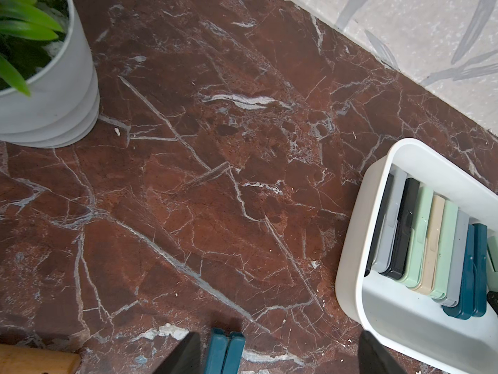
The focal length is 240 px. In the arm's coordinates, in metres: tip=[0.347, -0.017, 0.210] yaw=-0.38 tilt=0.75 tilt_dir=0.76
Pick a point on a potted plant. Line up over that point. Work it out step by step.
Potted plant: at (19, 83)
Where the gripper would land: (217, 291)
Offset right in the picture ≈ -0.135 m
Offset up in the picture ≈ 0.128 m
Picture right, in the arm's axes = (cos(yaw), sin(yaw)) = (cos(-0.38), sin(-0.38)) = (0.929, -0.371)
Picture up, in the arm's axes = (-sin(yaw), cos(yaw)) = (0.371, 0.929)
Move = offset right × picture right + offset up × picture up = -0.135 × (0.929, -0.371) + 0.128 × (0.371, 0.929) = (-0.078, 0.169) m
New position = tip + move = (0.347, -0.017) + (-0.078, 0.169) = (0.269, 0.152) m
Distance to move = √((-0.078)² + 0.169²) = 0.186 m
Lined up before moving (within 0.02 m)? 0.186 ≥ 0.02, so no
